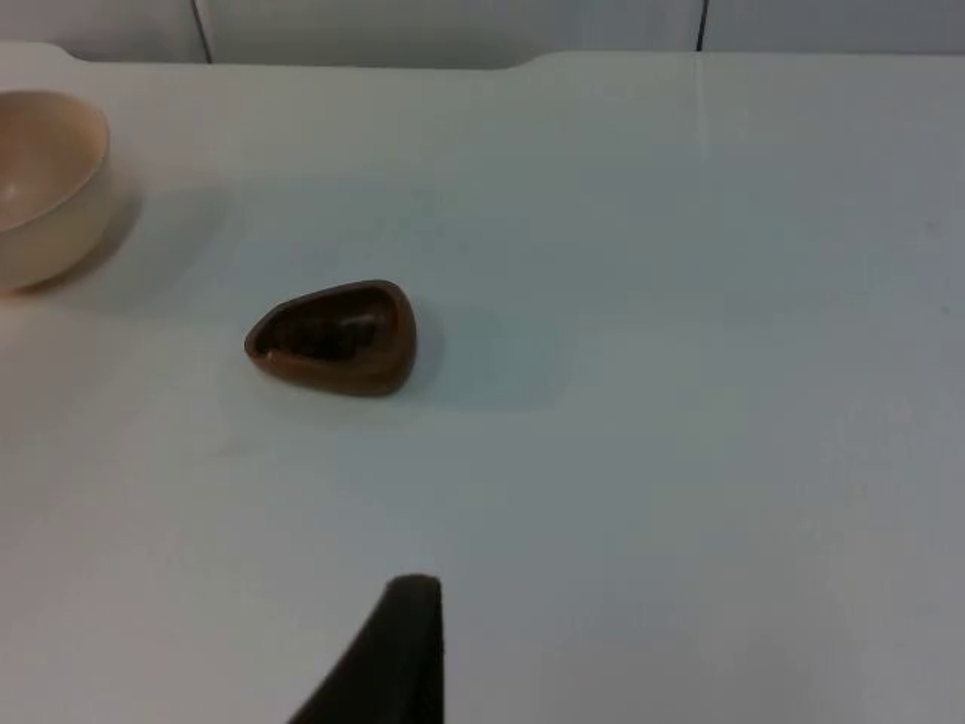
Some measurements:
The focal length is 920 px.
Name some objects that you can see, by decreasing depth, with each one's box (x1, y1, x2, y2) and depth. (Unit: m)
- brown wooden bowl: [244, 281, 416, 395]; 0.509 m
- beige bowl: [0, 90, 113, 291]; 0.506 m

